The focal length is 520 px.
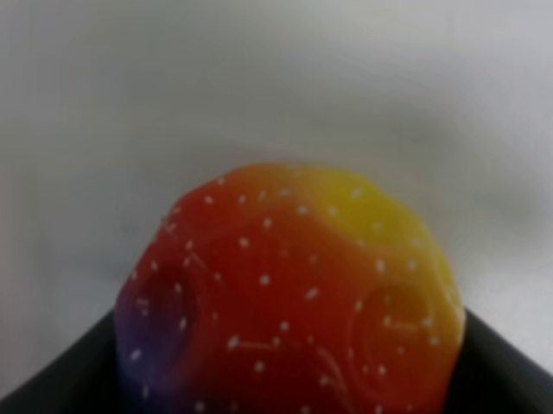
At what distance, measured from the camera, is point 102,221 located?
14.1 cm

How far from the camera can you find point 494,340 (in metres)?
0.10

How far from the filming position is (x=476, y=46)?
12.2cm

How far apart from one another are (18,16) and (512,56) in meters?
0.12

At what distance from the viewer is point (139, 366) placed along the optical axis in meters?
0.08

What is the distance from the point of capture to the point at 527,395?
8.4 centimetres

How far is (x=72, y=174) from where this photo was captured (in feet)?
0.46

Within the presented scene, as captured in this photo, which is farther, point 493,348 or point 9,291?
point 9,291

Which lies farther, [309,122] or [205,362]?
[309,122]

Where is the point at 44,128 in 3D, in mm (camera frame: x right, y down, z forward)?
(-61, -21, 139)

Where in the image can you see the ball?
(286, 294)

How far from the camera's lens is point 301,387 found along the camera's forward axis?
0.07m

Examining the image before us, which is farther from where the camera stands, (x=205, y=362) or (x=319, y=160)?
(x=319, y=160)

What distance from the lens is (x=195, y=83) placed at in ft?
0.43

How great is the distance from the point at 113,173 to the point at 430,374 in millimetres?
93

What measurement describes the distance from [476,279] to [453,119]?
0.131ft

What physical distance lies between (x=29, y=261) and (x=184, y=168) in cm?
5.2

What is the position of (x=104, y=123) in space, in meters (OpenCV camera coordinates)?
(-0.045, -0.022, 0.136)
